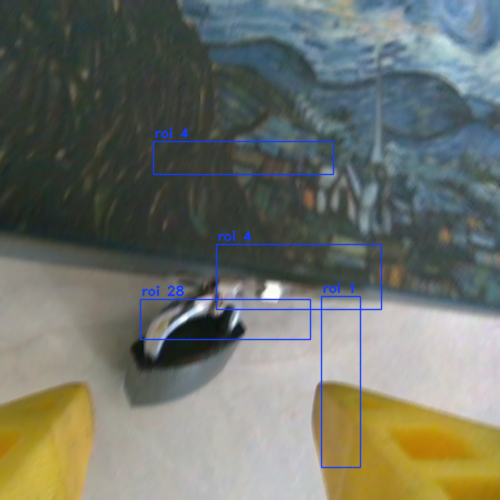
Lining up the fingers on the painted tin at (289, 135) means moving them 0.014 m to the right and 0.060 m up.
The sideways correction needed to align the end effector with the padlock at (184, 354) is 0.004 m to the left.
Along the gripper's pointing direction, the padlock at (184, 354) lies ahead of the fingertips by 0.014 m.
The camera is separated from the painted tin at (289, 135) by 0.066 m.
